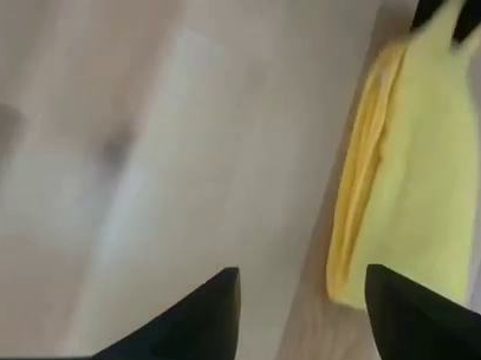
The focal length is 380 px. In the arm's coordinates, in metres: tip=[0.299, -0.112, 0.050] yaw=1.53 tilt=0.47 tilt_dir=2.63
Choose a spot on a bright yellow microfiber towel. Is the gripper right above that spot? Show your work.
Bright yellow microfiber towel: at (417, 177)
Where the gripper would land: (258, 268)
Error right in the image: about 0.073 m
Error up in the image: about 0.042 m
Image right, in the arm's axes = (cos(yaw), sin(yaw)) = (cos(1.53), sin(1.53)) = (0.041, 0.999)
Image up, in the arm's axes = (-sin(yaw), cos(yaw)) = (-0.999, 0.041)
Move = error right * image right + error up * image up = 0.073 * (0.041, 0.999) + 0.042 * (-0.999, 0.041) = (-0.039, 0.075) m
Target = tip + move = (0.299, -0.112) + (-0.039, 0.075) = (0.260, -0.037) m
Distance to move = sqrt((-0.039)^2 + 0.075^2) = 0.085 m
Lined up (within 0.02 m)? 0.085 >= 0.02, so no
